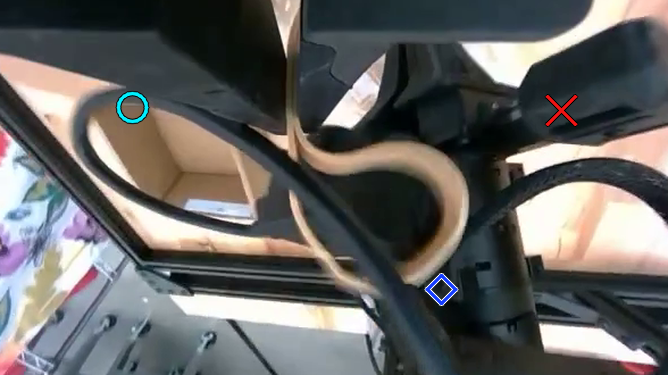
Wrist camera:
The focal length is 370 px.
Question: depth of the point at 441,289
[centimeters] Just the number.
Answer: 13.9

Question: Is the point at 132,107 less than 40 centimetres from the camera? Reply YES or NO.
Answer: YES

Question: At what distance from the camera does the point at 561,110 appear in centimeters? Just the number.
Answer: 10.5

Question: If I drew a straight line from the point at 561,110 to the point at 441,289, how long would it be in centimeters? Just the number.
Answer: 7.4

